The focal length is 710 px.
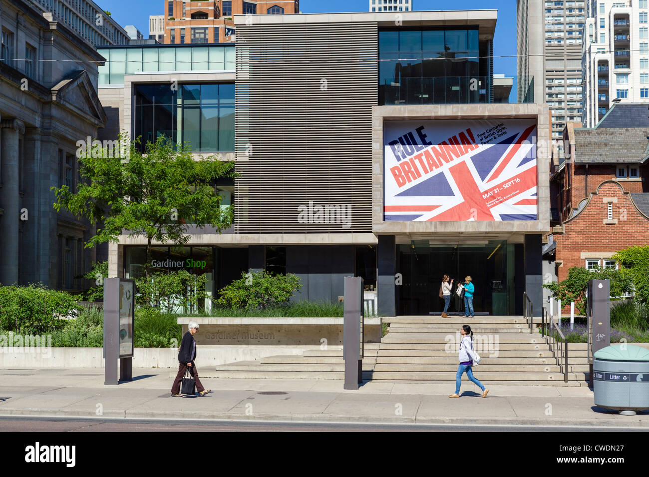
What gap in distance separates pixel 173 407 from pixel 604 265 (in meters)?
32.7

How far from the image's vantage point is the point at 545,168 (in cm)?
2511

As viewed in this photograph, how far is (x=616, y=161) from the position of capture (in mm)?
54188

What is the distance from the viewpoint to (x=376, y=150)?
83.5 ft

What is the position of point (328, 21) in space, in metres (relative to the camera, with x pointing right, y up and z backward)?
(0.20, 10.35, -33.91)

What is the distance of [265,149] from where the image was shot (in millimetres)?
33750

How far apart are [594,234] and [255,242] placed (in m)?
21.9

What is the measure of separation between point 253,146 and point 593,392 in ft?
70.8

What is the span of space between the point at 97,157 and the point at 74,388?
42.8 feet

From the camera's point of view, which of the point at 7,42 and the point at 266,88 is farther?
the point at 7,42

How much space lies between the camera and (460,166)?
25938mm

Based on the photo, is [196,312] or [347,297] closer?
[347,297]

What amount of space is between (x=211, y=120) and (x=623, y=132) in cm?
3494

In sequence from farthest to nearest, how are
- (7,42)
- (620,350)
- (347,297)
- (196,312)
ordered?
(7,42) → (196,312) → (347,297) → (620,350)

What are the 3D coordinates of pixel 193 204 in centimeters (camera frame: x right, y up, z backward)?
(-518, 137, -2814)

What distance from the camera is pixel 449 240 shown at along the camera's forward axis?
93.1 ft

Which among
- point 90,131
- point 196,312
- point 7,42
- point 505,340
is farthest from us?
point 90,131

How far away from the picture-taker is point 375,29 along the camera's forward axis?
111 ft

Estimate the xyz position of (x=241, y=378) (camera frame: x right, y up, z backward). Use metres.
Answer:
(-2.45, -4.13, -20.94)

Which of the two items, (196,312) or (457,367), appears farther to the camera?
(196,312)

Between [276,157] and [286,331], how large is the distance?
465 inches

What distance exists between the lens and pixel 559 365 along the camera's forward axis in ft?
66.6

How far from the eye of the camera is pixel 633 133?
5509 centimetres
